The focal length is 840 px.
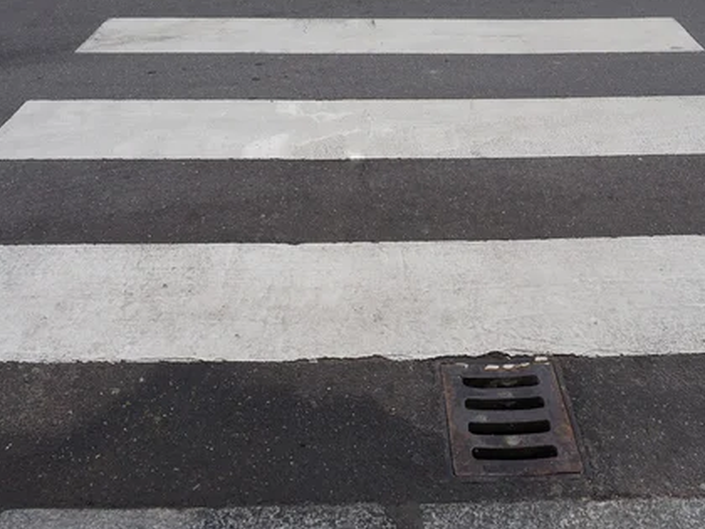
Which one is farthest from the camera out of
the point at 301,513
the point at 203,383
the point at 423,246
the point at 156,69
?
the point at 156,69

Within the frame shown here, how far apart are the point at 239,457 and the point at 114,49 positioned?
4.01 m

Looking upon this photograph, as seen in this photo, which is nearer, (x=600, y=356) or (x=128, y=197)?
(x=600, y=356)

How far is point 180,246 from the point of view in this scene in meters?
3.96

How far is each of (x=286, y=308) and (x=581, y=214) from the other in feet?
5.22

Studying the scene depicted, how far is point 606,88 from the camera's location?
17.9 ft

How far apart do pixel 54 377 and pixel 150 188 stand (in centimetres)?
139

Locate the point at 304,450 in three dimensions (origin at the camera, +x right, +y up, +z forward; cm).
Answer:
(-16, -64, 294)

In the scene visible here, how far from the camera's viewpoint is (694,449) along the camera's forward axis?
2901mm

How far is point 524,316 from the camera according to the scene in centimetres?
350

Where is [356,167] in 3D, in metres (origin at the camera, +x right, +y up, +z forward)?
(0.02, 0.53, 4.56)

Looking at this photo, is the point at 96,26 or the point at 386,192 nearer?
the point at 386,192

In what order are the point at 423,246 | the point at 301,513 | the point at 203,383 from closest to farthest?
the point at 301,513 → the point at 203,383 → the point at 423,246

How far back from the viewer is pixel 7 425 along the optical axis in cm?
306

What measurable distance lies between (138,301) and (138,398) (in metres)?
0.58

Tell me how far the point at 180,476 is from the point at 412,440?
31.1 inches

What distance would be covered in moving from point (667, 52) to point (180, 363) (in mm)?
4412

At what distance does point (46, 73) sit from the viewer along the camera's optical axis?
5.66 metres

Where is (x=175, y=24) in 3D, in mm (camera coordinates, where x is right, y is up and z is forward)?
(-1354, 1840, 6461)

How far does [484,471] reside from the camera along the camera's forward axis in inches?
113

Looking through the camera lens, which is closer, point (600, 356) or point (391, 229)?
point (600, 356)

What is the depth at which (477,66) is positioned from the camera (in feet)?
19.0

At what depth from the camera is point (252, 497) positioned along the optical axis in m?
2.78
